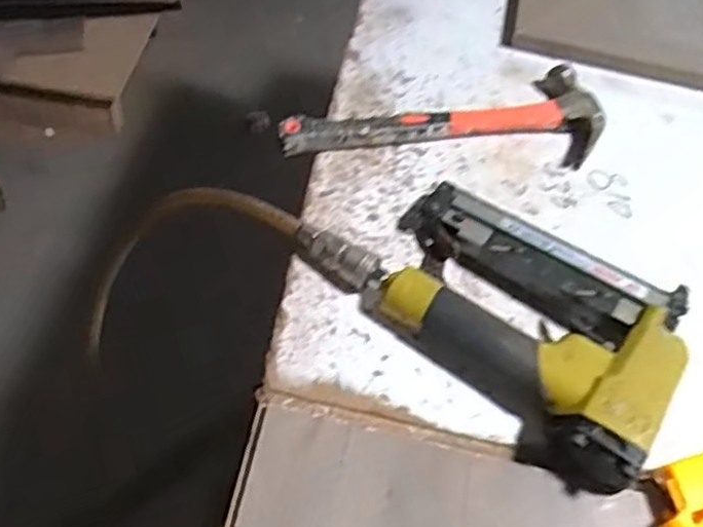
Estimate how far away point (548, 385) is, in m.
0.446
